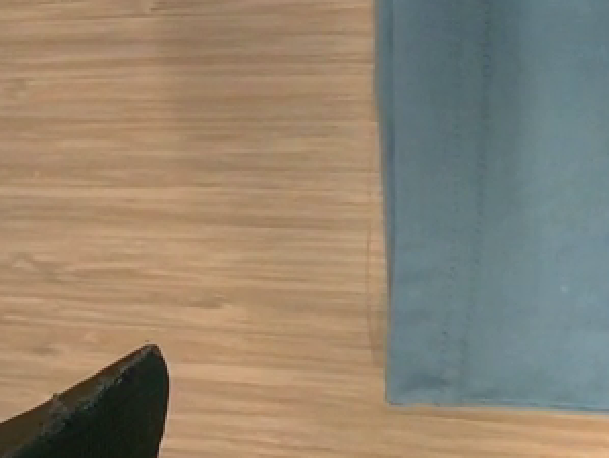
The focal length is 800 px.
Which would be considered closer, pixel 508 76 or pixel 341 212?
pixel 508 76

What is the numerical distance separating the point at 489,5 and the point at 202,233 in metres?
0.108

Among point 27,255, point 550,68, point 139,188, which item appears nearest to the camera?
point 550,68

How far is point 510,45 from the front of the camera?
0.619 ft

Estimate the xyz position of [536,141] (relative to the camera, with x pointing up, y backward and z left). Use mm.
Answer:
(22, -196, -58)

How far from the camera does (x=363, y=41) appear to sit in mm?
202

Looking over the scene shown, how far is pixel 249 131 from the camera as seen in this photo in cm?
22.5

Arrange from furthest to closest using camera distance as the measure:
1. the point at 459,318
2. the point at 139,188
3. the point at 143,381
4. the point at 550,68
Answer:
the point at 139,188 → the point at 459,318 → the point at 550,68 → the point at 143,381

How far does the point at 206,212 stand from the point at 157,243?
0.021 m

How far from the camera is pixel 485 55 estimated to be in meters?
0.192

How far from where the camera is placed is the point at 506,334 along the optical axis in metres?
0.221

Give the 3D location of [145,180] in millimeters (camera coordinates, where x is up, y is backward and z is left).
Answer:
(14, -244, 46)

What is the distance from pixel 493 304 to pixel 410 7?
8.3cm

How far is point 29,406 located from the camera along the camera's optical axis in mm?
305

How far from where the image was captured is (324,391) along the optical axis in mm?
254

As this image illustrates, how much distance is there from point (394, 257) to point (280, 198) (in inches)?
1.43

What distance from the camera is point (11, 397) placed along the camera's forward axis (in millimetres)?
307

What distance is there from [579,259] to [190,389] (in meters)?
0.138

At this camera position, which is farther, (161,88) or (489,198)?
(161,88)

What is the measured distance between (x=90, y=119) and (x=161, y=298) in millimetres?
59

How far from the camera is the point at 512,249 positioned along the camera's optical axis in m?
0.209

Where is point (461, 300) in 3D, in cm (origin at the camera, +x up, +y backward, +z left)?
(-2.0, -22.1, -4.4)

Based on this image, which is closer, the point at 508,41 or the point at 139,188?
the point at 508,41
